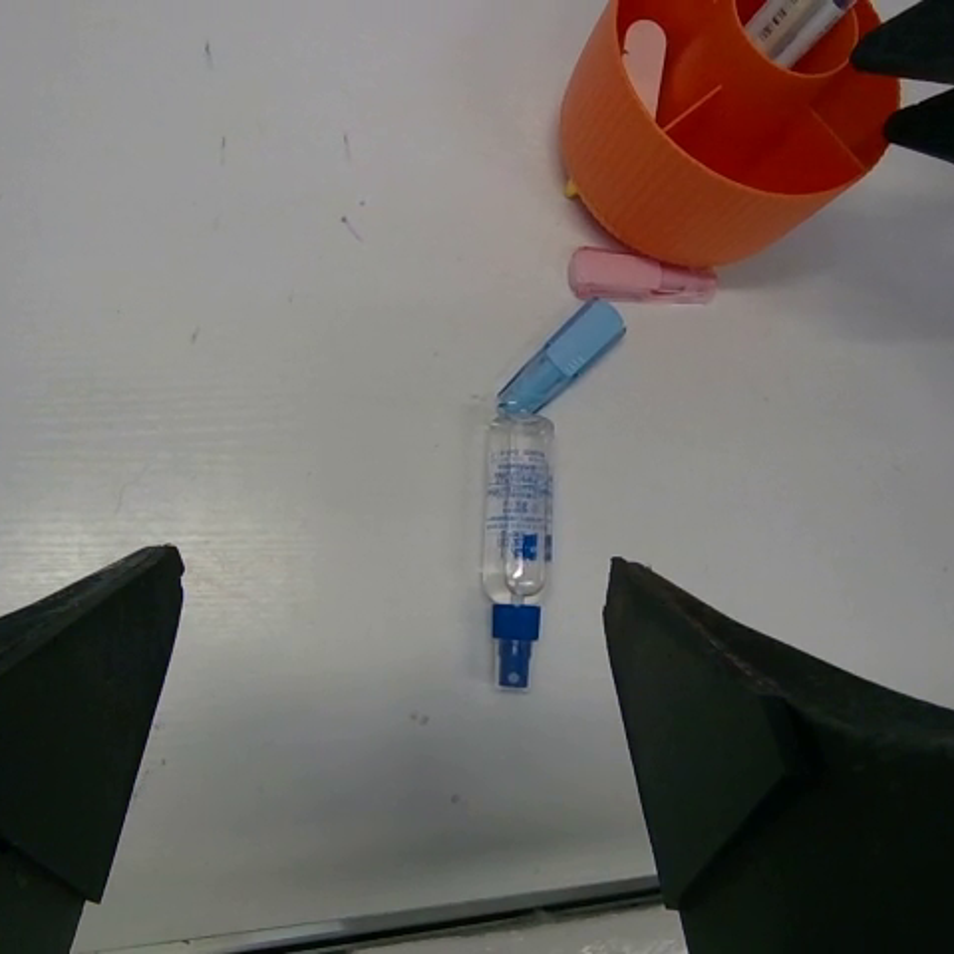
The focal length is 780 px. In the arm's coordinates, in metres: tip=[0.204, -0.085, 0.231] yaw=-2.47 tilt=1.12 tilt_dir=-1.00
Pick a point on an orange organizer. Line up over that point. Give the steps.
Orange organizer: pixel (752, 144)
Going straight down, the gripper lands at: (306, 624)
Offset right in the image ≈ 0.202 m
Offset up in the image ≈ 0.232 m
Image right, in the arm's axes = (cos(yaw), sin(yaw)) = (cos(-2.47), sin(-2.47)) = (-0.783, -0.622)
Image up, in the arm's axes = (-sin(yaw), cos(yaw)) = (0.622, -0.783)
Move = offset right · image right + offset up · image up = 0.202 · (-0.783, -0.622) + 0.232 · (0.622, -0.783) = (-0.014, -0.307) m
New position = tip + move = (0.204, -0.085) + (-0.014, -0.307) = (0.190, -0.392) m
Distance to move = √((-0.014)² + (-0.307)²) = 0.307 m
Already lined up (within 0.02 m)? 0.307 ≥ 0.02, so no
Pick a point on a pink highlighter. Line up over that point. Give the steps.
Pink highlighter: pixel (615, 277)
Going straight down, the gripper lands at: (306, 624)
Offset right in the image ≈ 0.155 m
Offset up in the image ≈ 0.184 m
Image right, in the arm's axes = (cos(yaw), sin(yaw)) = (cos(-2.47), sin(-2.47)) = (-0.783, -0.622)
Image up, in the arm's axes = (-sin(yaw), cos(yaw)) = (0.622, -0.783)
Move = offset right · image right + offset up · image up = 0.155 · (-0.783, -0.622) + 0.184 · (0.622, -0.783) = (-0.007, -0.240) m
New position = tip + move = (0.204, -0.085) + (-0.007, -0.240) = (0.197, -0.325) m
Distance to move = √((-0.007)² + (-0.240)²) = 0.240 m
Already lined up (within 0.02 m)? 0.240 ≥ 0.02, so no
